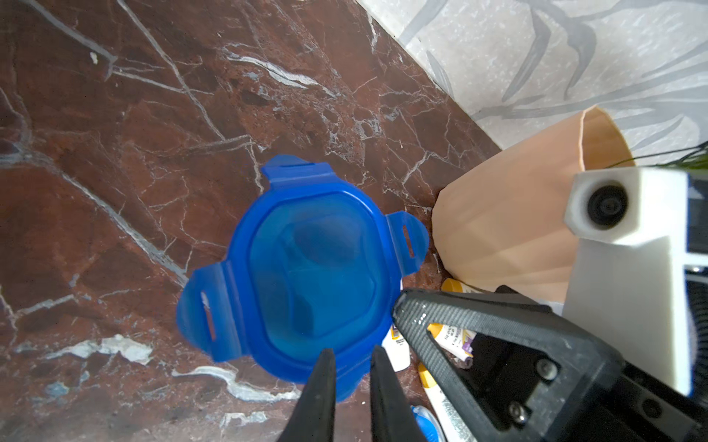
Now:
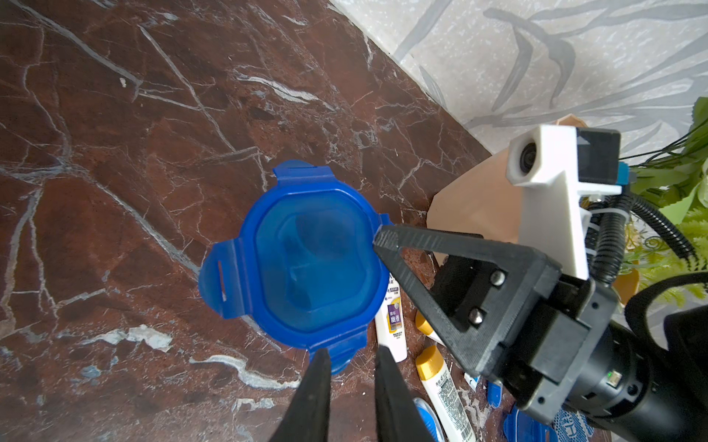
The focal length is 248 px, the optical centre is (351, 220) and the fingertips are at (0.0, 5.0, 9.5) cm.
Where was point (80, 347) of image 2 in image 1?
[44, 362]
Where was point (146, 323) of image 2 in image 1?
[122, 332]
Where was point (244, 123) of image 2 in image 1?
[235, 108]
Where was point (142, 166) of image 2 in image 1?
[117, 155]
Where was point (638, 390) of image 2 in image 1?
out of view
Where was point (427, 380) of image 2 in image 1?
[431, 387]
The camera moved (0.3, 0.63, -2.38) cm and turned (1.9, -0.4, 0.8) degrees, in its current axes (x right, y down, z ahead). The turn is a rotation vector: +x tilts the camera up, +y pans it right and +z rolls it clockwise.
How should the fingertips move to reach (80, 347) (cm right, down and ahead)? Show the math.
In image 1: (44, 362)
Lens distortion: small
With the camera's turn undone = (44, 362) rotated by (-1.9, 0.4, -0.8) degrees = (44, 376)
Disparity in x = 44 - 80 = -36 px
Pixels from centre = 44 - 351 = -307 px
Depth = (focal length * move right - pixels from centre * move ahead) / disparity = (248 * 0.3 - (-307) * (-2.38)) / (-36) = (74.4 - 730.66) / (-36) = -656.26 / (-36) = 18.2 cm
Right of the camera ≈ -20.0 cm
Down from the camera ≈ 8.8 cm
From the fingertips = (right, down, depth) - fingertips = (-20.0, 8.8, 18.2) - (0.0, 5.0, 9.5) = (-20.0, 3.8, 8.7) cm
Between the fingers? no
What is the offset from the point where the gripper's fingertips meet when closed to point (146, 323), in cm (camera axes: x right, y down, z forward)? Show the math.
In image 1: (122, 332)
Lens distortion: small
With the camera's turn undone = (122, 332) rotated by (-1.9, 0.4, -0.8) degrees = (123, 345)
Disparity in x = 123 - 146 = -23 px
Pixels from centre = 123 - 351 = -228 px
Depth = (focal length * move right - pixels from centre * move ahead) / disparity = (248 * 0.3 - (-228) * (-2.38)) / (-23) = (74.4 - 542.64) / (-23) = -468.24 / (-23) = 20.4 cm
Right of the camera ≈ -16.9 cm
Down from the camera ≈ 8.0 cm
From the fingertips = (right, down, depth) - fingertips = (-16.9, 8.0, 20.4) - (0.0, 5.0, 9.5) = (-16.9, 3.0, 10.9) cm
Between the fingers? no
